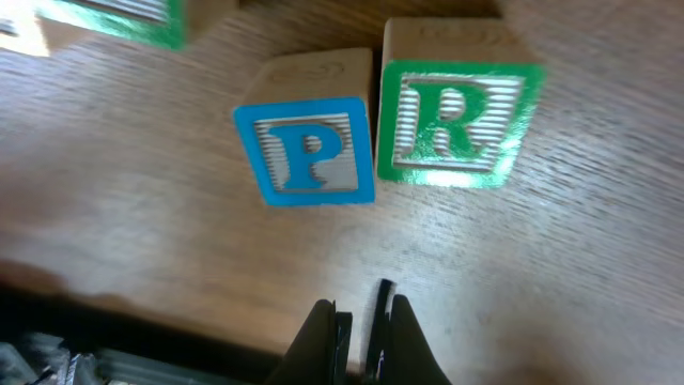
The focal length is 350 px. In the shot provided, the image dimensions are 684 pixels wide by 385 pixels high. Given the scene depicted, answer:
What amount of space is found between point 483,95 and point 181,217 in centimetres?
13.1

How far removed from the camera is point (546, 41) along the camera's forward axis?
3.44 inches

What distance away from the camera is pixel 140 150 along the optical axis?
0.418 ft

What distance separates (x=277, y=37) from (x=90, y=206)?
120 millimetres

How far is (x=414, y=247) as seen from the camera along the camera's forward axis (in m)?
0.145

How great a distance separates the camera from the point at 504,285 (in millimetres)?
154

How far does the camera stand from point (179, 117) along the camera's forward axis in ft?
0.381

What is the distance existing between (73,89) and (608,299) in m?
0.227

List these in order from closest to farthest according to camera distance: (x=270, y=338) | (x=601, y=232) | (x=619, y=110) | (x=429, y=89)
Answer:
(x=429, y=89), (x=619, y=110), (x=601, y=232), (x=270, y=338)

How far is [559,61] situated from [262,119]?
0.078m

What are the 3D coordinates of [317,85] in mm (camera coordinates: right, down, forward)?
(-5, -24, 79)

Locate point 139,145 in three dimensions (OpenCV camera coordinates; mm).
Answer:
(-73, -17, 126)

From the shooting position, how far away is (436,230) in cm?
13.7

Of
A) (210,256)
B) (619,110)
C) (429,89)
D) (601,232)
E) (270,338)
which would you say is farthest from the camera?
(270,338)

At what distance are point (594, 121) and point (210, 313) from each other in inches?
8.14

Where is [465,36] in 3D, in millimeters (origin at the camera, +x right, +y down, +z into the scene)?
(28, -34, 75)

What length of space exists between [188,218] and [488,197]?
122 mm

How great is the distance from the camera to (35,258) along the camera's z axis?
0.187 metres

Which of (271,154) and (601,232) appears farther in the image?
(601,232)

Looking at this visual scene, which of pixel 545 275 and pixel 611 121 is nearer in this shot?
pixel 611 121

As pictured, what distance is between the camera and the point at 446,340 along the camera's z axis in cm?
19.4

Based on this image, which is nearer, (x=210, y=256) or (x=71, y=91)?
(x=71, y=91)

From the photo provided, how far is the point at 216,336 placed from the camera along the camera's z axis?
22.5 cm
